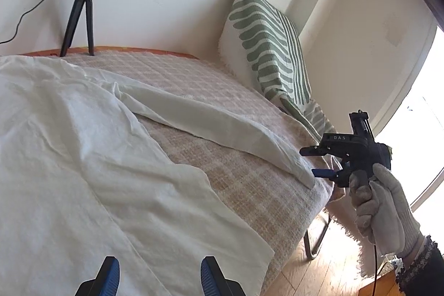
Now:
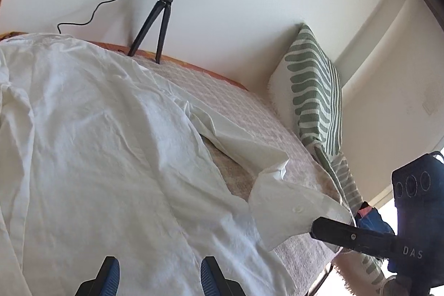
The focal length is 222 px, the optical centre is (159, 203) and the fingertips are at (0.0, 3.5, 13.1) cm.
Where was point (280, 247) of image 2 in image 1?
[247, 210]
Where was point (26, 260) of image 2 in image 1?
out of view
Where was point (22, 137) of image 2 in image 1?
out of view
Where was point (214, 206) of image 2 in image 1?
[149, 181]
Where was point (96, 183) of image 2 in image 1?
[21, 191]
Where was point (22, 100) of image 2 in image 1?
out of view
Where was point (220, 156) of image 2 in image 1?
[161, 128]
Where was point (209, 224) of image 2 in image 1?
[143, 203]
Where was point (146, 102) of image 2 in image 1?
[70, 96]
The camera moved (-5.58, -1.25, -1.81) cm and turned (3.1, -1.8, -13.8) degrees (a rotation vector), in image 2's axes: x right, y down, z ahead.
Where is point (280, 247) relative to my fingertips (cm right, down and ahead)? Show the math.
In image 1: (247, 210)
Lens distortion: too large to triangulate
Depth ≈ 25.3 cm
Right of the camera ≈ 15.6 cm
Down from the camera ≈ 5.8 cm
Offset = (right, down, depth) - fingertips = (15.6, 5.8, 25.3) - (0.0, 3.5, 13.1) = (15.6, 2.3, 12.2) cm
Between the fingers? no
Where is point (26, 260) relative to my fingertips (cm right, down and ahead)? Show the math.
In image 1: out of view, so can't triangulate
Depth ≈ 12.8 cm
Right of the camera ≈ -9.1 cm
Down from the camera ≈ 3.9 cm
Offset = (right, down, depth) - fingertips = (-9.1, 3.9, 12.8) - (0.0, 3.5, 13.1) = (-9.1, 0.4, -0.3) cm
Between the fingers? no
